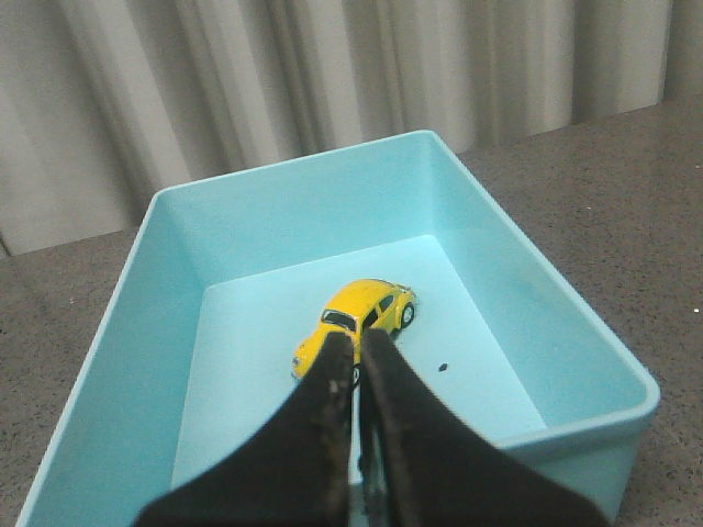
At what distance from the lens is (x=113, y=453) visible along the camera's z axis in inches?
10.64

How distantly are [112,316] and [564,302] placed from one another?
0.801ft

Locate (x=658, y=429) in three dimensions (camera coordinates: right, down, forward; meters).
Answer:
(0.168, 0.103, 0.300)

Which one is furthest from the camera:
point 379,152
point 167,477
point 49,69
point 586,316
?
point 49,69

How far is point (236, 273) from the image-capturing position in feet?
1.64

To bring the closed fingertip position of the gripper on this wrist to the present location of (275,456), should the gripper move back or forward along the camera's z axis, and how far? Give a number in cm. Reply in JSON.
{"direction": "back", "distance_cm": 5.1}

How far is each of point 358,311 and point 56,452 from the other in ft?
0.63

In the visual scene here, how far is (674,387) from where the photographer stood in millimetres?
322

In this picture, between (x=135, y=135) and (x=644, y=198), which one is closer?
(x=644, y=198)

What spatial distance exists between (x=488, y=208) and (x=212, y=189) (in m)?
0.24

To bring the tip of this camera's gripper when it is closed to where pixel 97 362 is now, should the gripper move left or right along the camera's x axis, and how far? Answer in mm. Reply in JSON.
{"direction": "left", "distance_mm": 131}

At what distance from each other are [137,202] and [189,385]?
14.26 inches

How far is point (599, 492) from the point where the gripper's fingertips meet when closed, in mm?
160

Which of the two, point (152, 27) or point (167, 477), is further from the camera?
point (152, 27)

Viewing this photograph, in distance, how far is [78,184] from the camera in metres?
0.63

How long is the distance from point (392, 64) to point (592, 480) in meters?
0.55

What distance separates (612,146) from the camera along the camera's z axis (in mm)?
615

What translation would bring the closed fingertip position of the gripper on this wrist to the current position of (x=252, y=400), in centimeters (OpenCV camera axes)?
(-6.8, 7.5, 25.3)

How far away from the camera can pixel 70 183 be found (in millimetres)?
627

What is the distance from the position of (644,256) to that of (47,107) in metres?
0.60

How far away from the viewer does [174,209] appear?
461mm

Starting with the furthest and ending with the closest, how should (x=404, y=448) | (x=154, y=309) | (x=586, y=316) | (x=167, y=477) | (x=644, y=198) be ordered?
(x=644, y=198) → (x=154, y=309) → (x=167, y=477) → (x=586, y=316) → (x=404, y=448)

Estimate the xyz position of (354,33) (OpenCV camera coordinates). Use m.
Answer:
(0.002, -0.231, 0.605)

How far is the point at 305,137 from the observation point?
678 mm

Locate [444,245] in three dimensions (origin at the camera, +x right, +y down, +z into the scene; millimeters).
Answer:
(80, 3, 469)

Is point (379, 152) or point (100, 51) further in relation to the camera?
point (100, 51)

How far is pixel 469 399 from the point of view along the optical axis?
334 millimetres
